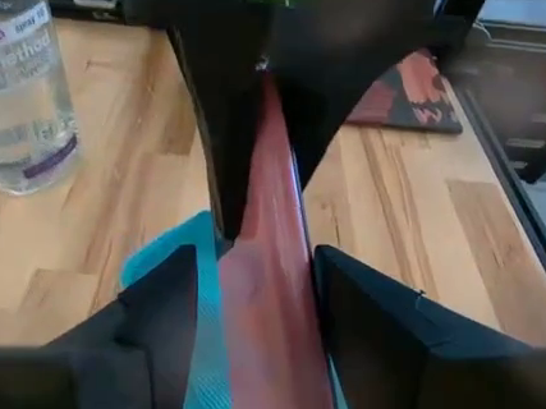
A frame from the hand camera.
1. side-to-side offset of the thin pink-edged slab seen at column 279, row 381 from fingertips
Right by 0.4 cm
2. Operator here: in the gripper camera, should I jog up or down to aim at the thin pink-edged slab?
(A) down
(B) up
A
